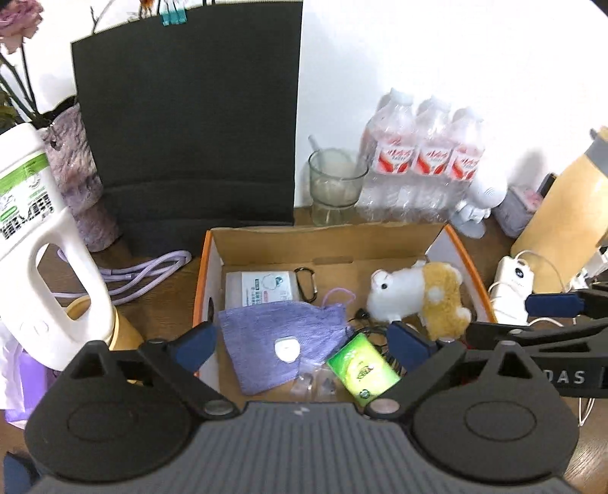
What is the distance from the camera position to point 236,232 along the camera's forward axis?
0.34 meters

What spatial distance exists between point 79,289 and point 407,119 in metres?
0.54

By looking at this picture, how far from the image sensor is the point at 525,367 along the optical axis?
0.213 feet

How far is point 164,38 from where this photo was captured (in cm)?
18.3

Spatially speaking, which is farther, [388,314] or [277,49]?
[388,314]

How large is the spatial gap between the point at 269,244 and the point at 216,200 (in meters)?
0.09

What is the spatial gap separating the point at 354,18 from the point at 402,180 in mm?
241

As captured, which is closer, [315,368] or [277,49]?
[277,49]

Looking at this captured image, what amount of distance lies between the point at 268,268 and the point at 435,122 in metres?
0.31

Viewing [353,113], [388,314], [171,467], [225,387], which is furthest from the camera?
[353,113]

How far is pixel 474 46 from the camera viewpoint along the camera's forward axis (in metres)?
0.26

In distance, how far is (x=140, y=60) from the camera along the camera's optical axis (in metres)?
0.19

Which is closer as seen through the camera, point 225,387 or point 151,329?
point 225,387

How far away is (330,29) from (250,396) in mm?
435

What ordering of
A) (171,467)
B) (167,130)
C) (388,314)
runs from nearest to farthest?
(171,467) → (167,130) → (388,314)

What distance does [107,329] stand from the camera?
223mm

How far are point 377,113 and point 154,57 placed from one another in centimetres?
28.8

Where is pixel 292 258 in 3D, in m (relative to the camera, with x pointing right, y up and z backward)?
(-0.015, -0.005, -0.385)

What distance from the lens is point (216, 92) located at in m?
0.23

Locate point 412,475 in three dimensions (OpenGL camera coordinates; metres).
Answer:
(0.019, -0.039, -0.036)

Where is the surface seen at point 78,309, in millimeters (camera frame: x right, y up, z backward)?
(-251, -61, -240)

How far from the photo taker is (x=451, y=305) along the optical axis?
0.960 feet

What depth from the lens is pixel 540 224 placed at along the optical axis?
1.141 feet
